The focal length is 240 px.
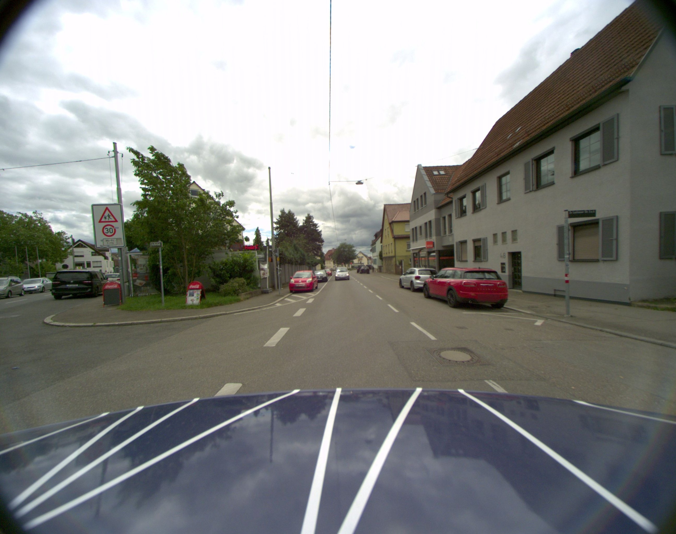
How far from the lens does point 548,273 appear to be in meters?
9.93

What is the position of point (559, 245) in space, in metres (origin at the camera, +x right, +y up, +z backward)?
(8.75, 0.85, -9.33)

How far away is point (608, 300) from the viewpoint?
7.72 meters

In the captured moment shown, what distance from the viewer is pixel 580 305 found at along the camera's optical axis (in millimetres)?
8135

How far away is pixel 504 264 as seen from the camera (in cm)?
1254

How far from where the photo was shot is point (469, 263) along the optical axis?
1594cm

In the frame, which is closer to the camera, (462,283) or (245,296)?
(462,283)

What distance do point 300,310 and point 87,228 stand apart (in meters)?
10.3

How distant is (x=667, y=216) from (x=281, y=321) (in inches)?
477

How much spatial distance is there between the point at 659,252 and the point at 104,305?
21820 mm

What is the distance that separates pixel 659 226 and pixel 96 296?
92.2ft

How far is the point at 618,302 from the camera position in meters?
7.43

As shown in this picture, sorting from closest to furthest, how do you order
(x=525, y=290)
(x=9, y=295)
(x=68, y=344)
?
(x=68, y=344) < (x=525, y=290) < (x=9, y=295)

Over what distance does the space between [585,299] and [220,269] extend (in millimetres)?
16401

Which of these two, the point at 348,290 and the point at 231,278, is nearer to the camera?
the point at 231,278

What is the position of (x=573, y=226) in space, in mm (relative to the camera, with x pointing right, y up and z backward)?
(8672, 1489, -8698)

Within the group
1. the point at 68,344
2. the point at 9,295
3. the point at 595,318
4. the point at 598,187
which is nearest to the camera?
the point at 68,344

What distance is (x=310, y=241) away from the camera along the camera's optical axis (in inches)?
1811

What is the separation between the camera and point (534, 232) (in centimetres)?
1049

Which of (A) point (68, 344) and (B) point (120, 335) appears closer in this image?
(A) point (68, 344)

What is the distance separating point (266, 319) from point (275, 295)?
23.5 ft

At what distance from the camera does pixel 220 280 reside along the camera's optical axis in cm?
1347

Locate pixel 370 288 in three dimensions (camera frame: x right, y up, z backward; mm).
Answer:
(2235, -1498, -16204)
